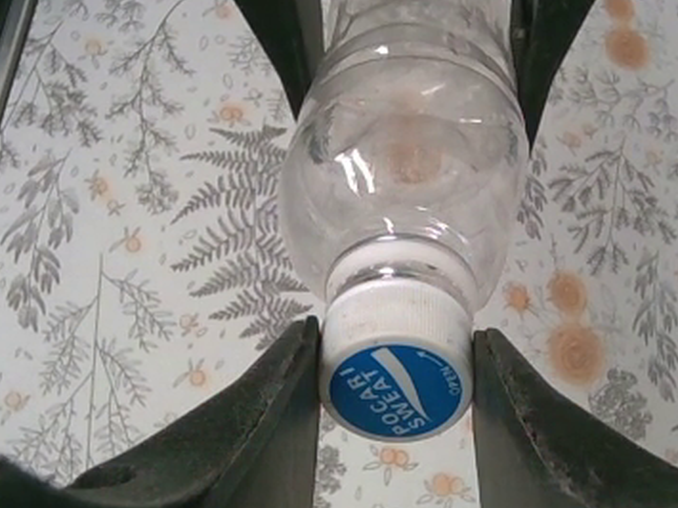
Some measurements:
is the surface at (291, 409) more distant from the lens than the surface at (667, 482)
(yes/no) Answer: Yes
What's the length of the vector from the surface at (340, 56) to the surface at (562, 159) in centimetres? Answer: 38.7 cm
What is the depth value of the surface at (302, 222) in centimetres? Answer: 17.5 cm
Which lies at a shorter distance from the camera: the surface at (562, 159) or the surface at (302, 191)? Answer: The surface at (302, 191)
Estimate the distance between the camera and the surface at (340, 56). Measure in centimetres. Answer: 19.0 cm
